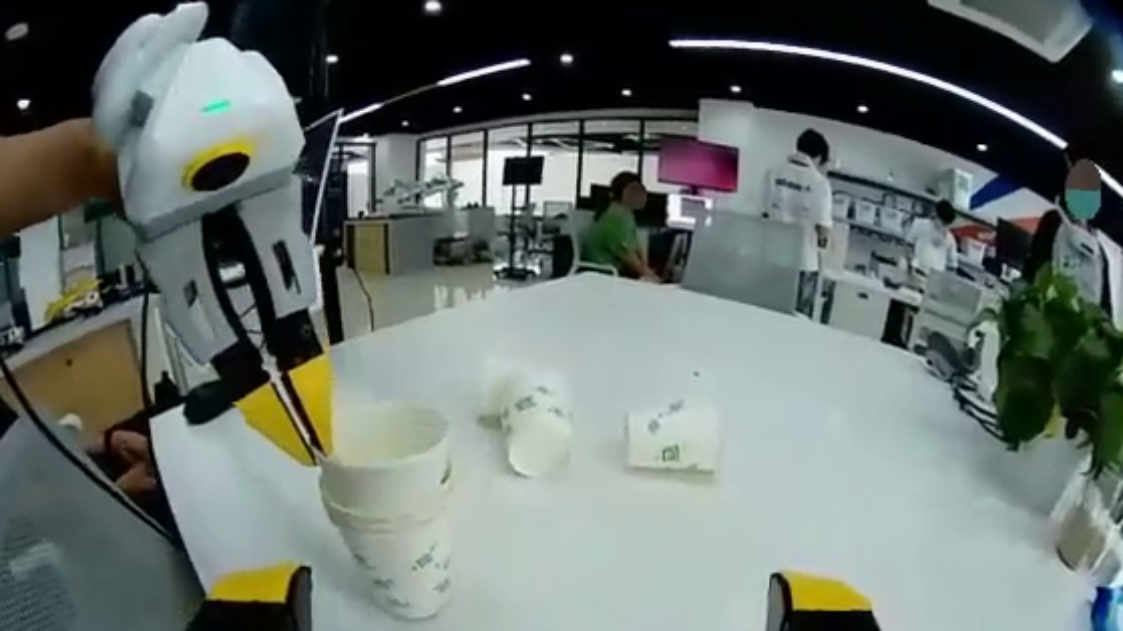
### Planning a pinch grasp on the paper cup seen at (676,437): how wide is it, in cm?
5.6

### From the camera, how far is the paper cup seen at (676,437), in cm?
34.0

